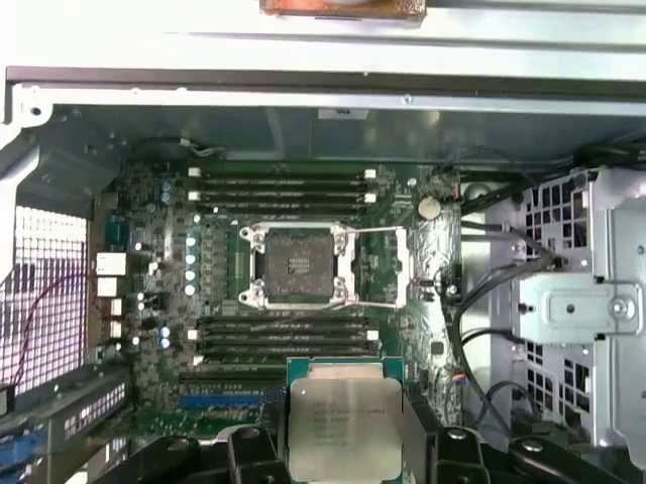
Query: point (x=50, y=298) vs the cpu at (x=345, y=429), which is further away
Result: Point (x=50, y=298).
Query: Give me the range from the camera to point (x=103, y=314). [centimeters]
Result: 31.9 centimeters.
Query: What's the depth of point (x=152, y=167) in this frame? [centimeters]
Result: 34.5 centimeters.
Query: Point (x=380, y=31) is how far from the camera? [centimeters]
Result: 38.4 centimeters.
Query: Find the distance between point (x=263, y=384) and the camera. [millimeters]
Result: 343 millimeters.
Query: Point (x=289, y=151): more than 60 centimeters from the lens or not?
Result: No.
